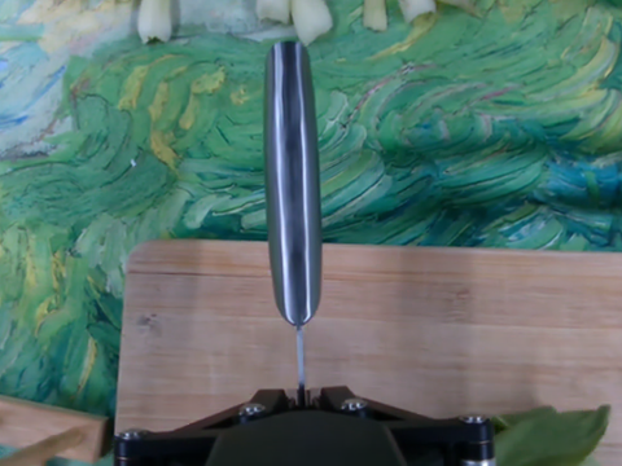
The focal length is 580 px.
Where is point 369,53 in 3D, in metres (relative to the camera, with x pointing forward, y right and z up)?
(0.364, 0.032, 0.102)

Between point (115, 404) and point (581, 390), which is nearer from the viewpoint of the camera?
point (581, 390)

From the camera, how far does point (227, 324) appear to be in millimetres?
316

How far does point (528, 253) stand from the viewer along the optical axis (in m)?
0.315

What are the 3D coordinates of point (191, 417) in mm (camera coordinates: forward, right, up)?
(311, -59, -89)

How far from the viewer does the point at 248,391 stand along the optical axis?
0.311 m

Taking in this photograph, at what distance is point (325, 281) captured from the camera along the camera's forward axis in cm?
31.5

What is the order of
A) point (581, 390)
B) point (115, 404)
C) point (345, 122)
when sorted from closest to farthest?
point (581, 390)
point (115, 404)
point (345, 122)

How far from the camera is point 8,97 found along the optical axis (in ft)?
1.159

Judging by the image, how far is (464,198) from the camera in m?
0.326

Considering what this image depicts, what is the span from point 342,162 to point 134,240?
0.385 feet

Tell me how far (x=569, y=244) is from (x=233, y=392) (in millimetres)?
184

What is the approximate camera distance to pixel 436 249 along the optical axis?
0.316 meters

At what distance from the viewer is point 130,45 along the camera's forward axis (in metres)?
0.358

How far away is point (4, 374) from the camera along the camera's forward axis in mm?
335

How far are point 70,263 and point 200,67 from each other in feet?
0.421

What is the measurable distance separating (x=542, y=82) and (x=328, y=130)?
0.410ft

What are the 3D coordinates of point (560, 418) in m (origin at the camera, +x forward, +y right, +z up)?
(0.285, 0.110, -0.082)

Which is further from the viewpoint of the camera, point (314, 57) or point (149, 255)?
point (314, 57)

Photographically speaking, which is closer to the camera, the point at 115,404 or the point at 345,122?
the point at 115,404

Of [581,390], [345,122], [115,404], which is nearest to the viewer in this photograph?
[581,390]

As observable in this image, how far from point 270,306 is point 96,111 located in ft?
0.475
